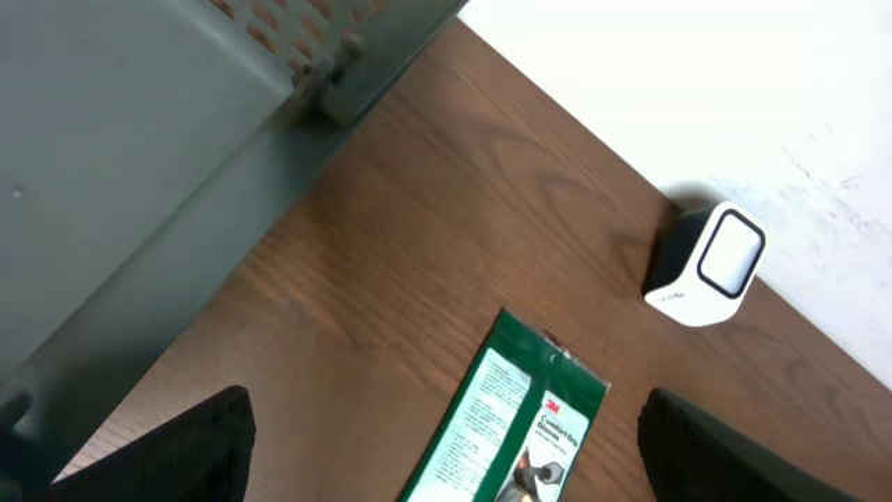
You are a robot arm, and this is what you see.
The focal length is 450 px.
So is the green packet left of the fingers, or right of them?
Right
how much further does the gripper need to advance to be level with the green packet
22.0 cm
